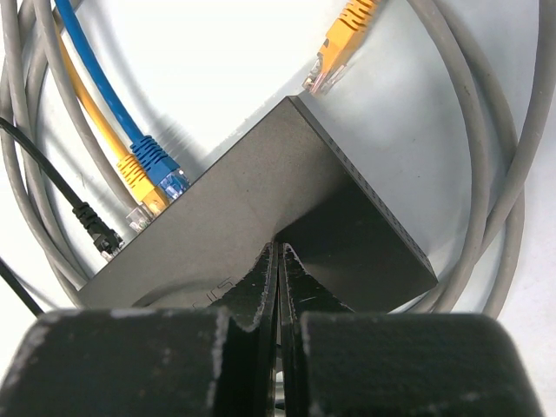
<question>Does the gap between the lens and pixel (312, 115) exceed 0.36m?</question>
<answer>No.</answer>
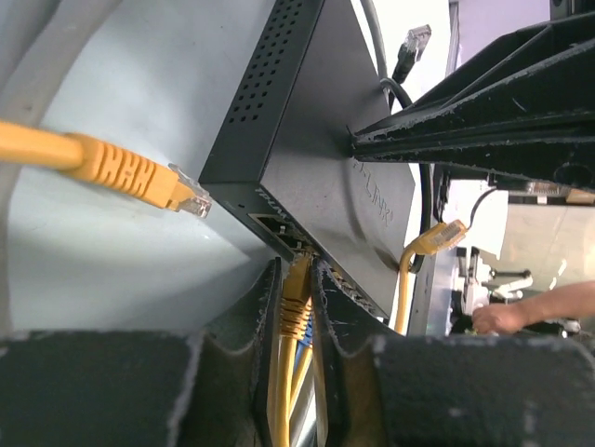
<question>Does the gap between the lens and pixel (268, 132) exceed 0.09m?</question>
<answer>Yes.</answer>
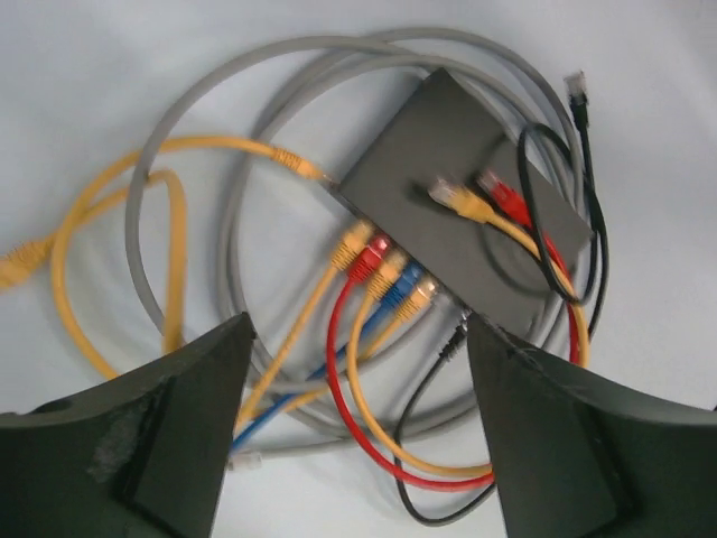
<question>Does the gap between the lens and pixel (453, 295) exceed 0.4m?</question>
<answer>No.</answer>
